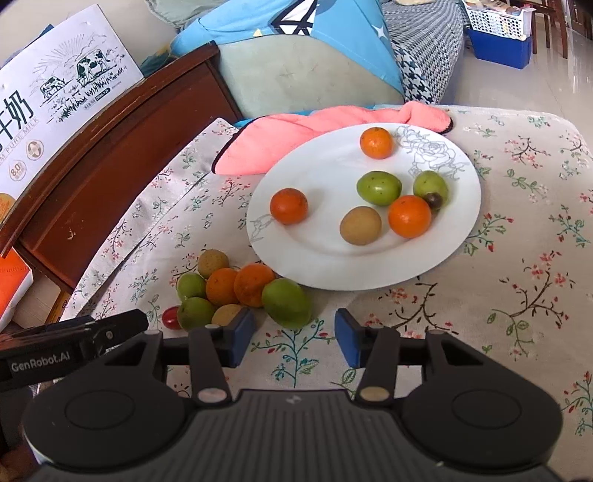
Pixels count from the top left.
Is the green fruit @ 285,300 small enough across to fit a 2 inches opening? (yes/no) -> yes
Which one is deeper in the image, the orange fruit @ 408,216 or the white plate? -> the white plate
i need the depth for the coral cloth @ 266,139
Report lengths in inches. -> ~13 inches
